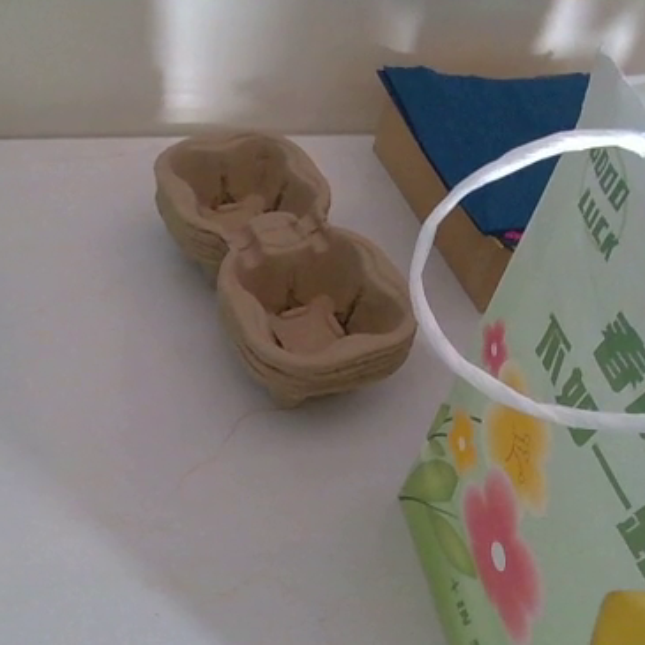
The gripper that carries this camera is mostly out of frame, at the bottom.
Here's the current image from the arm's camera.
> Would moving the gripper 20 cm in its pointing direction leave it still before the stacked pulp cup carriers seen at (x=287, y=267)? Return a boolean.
true
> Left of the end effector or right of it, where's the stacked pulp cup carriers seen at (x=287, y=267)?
right
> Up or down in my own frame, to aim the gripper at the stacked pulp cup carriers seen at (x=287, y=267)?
down
